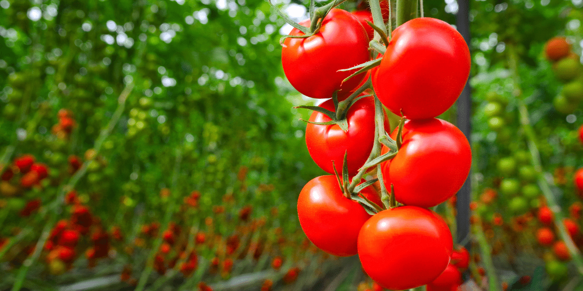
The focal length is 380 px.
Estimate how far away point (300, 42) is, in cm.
28.4
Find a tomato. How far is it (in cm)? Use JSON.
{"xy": [422, 69], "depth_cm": 24.3}
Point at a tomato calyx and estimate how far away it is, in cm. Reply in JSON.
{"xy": [338, 108], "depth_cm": 27.6}
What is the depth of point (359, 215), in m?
0.282
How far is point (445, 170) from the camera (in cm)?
24.9
